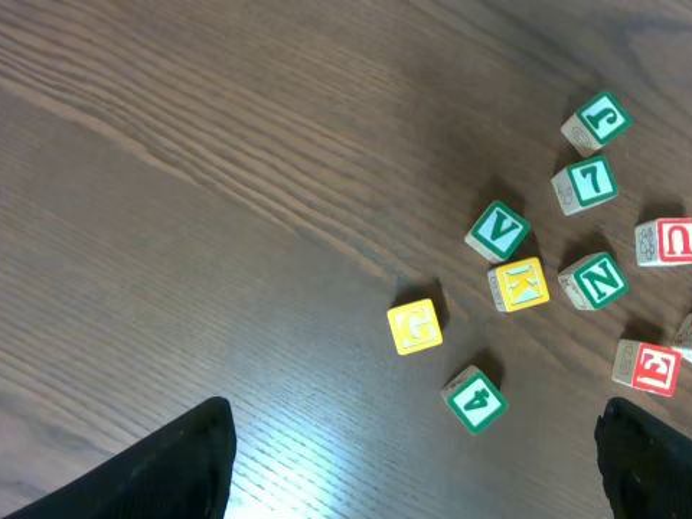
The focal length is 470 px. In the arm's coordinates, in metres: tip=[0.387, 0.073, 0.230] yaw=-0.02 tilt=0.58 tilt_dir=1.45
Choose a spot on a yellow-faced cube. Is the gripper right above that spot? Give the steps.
Yellow-faced cube: pixel (414, 326)
Where the gripper would land: (390, 347)
Offset right in the picture: about 0.016 m
Offset up in the picture: about 0.015 m
Picture right, in the arm's axes = (cos(yaw), sin(yaw)) = (cos(-0.02), sin(-0.02)) = (1.000, -0.020)
Picture up, in the arm's axes = (-sin(yaw), cos(yaw)) = (0.020, 1.000)
Move = offset right * picture right + offset up * picture up = 0.016 * (1.000, -0.020) + 0.015 * (0.020, 1.000) = (0.016, 0.015) m
Target = tip + move = (0.387, 0.073) + (0.016, 0.015) = (0.403, 0.088) m
Length of the move = sqrt(0.016^2 + 0.015^2) = 0.022 m
Lined up (within 0.02 m)? 0.022 >= 0.02, so no
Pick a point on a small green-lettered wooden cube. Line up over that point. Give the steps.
Small green-lettered wooden cube: pixel (472, 395)
Where the gripper would land: (390, 347)
Offset right in the picture: about 0.053 m
Offset up in the picture: about -0.029 m
Picture right, in the arm's axes = (cos(yaw), sin(yaw)) = (cos(-0.02), sin(-0.02)) = (1.000, -0.020)
Picture up, in the arm's axes = (-sin(yaw), cos(yaw)) = (0.020, 1.000)
Move = offset right * picture right + offset up * picture up = 0.053 * (1.000, -0.020) + (-0.029) * (0.020, 1.000) = (0.052, -0.030) m
Target = tip + move = (0.387, 0.073) + (0.052, -0.030) = (0.439, 0.043) m
Length of the move = sqrt(0.052^2 + (-0.030)^2) = 0.060 m
Already lined up (within 0.02 m)? 0.060 >= 0.02, so no
